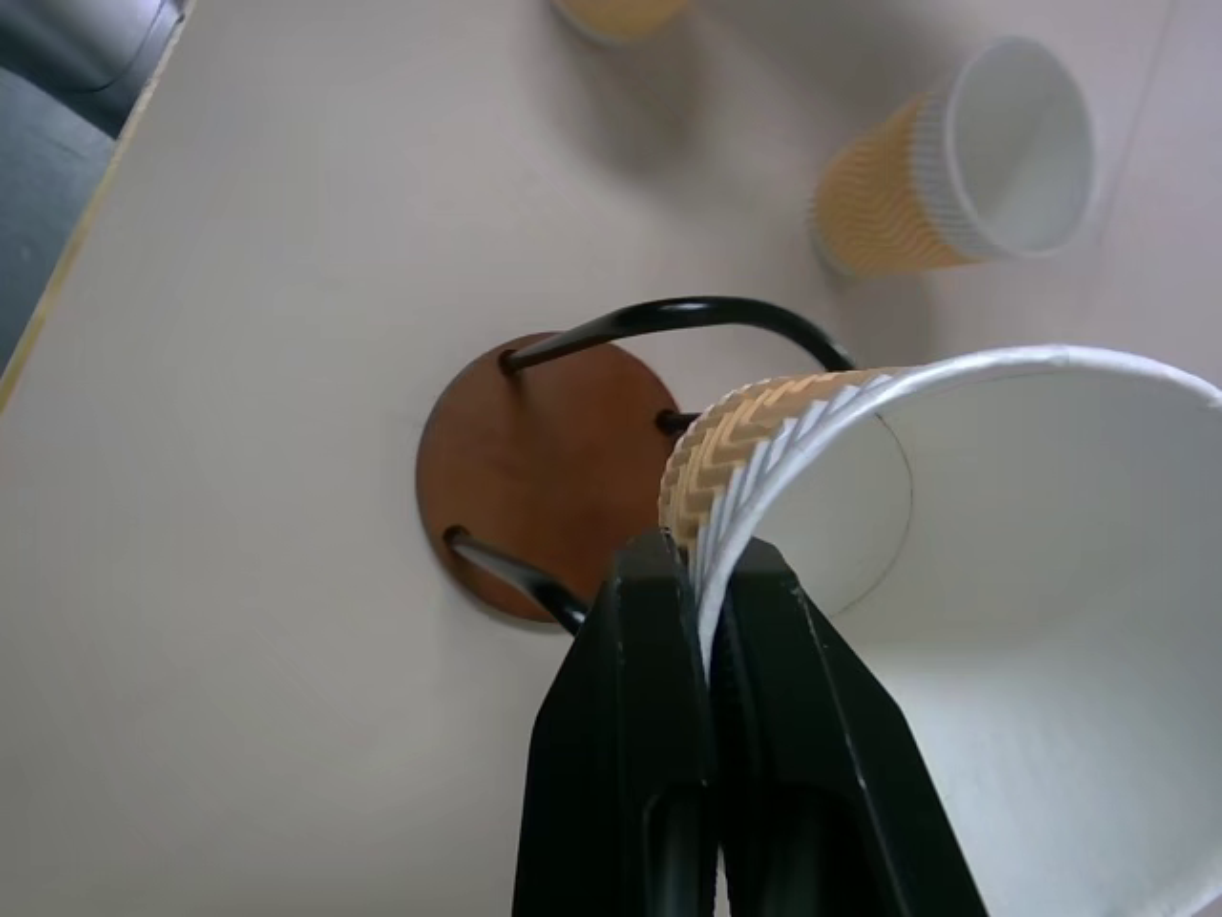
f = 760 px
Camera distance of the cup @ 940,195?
Depth: 0.251 m.
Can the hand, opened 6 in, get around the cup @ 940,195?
Yes.
